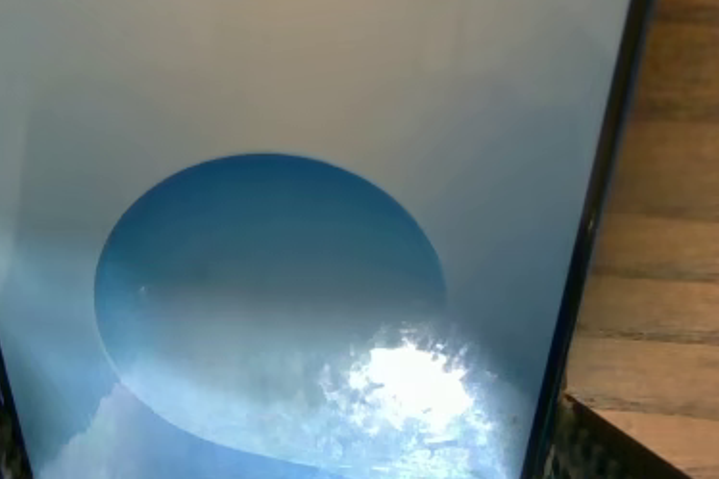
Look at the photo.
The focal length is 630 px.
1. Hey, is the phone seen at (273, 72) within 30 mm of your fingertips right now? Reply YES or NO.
NO
